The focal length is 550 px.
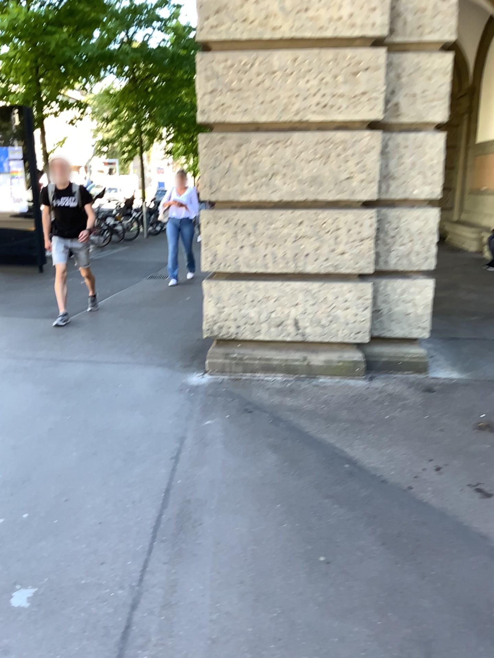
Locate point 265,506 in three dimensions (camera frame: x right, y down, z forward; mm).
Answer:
(77, 810, 2467)

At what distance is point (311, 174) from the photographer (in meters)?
3.76

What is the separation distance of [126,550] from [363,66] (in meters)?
3.19

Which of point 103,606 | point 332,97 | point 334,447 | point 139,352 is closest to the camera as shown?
point 103,606

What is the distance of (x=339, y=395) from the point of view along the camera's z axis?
380 centimetres

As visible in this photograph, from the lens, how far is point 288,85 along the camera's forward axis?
11.9ft

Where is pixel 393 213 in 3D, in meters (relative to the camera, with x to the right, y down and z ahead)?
(1.04, -0.81, 3.91)

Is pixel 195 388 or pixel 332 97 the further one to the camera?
pixel 195 388

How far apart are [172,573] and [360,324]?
2.45m

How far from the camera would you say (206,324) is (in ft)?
13.5

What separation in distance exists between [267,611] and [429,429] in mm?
1800

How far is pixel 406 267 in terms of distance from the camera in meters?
3.99

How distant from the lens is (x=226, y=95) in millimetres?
3674

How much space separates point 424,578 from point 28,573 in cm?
147

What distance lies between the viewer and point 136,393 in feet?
12.5

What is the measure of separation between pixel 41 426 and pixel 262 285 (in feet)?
5.79

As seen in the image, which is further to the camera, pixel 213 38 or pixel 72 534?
pixel 213 38

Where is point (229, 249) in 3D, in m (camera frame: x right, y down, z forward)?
(-0.14, -0.56, 3.93)

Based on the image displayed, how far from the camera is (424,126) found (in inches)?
148

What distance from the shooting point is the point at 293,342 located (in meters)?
4.10

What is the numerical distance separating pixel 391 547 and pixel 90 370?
2781mm

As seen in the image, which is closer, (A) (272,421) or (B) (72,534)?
(B) (72,534)

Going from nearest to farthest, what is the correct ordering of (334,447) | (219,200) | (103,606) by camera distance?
(103,606) → (334,447) → (219,200)
